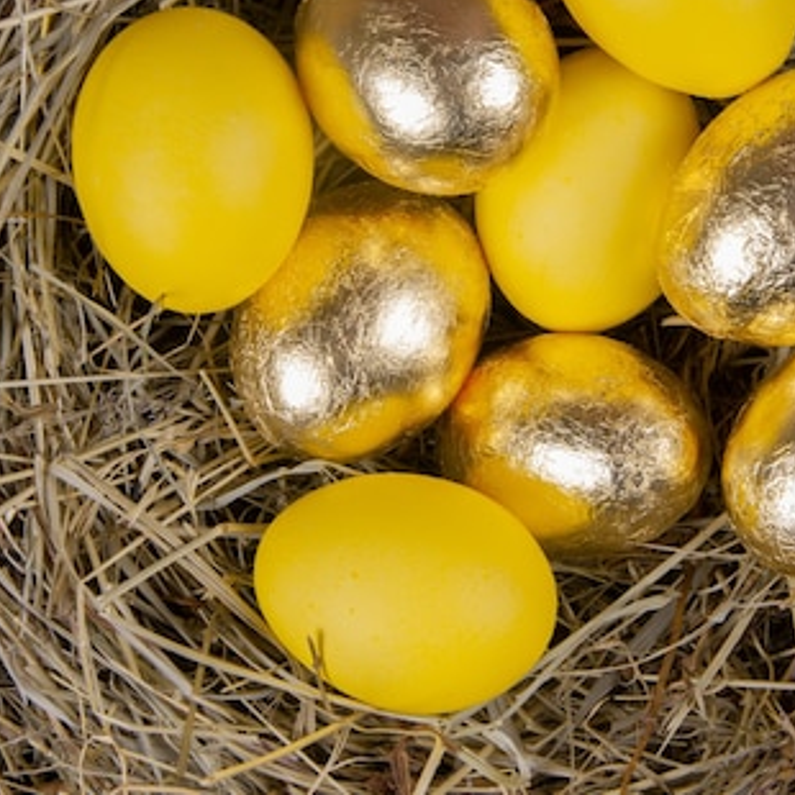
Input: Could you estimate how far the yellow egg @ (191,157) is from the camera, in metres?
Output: 0.446 metres
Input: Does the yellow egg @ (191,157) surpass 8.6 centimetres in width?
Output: Nope
